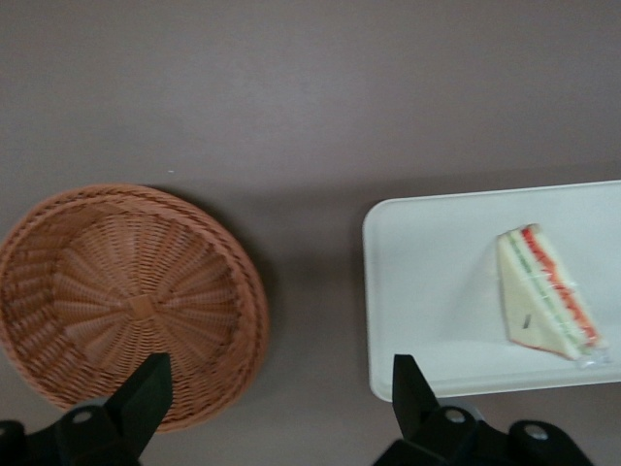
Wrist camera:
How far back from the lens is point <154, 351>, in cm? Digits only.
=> 45.8
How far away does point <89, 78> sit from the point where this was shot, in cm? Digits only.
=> 39.0
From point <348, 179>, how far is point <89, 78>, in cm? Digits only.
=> 29.3
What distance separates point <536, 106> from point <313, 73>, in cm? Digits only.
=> 24.5
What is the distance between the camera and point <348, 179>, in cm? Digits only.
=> 42.3
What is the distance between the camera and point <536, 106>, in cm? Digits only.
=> 40.8
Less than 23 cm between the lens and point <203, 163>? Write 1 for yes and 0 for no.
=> 0
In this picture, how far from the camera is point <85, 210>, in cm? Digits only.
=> 38.4
